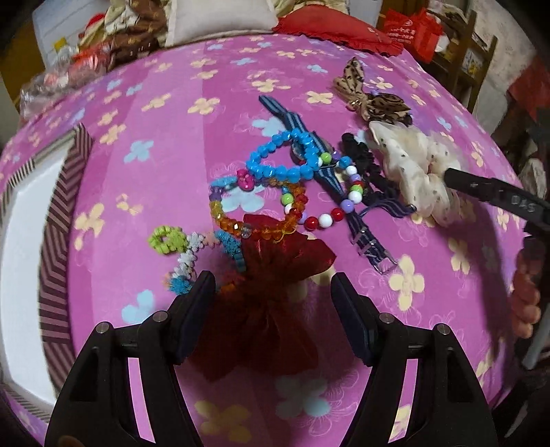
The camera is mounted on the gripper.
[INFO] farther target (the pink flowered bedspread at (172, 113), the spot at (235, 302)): the pink flowered bedspread at (172, 113)
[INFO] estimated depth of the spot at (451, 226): 161 mm
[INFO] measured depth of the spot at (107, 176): 169 mm
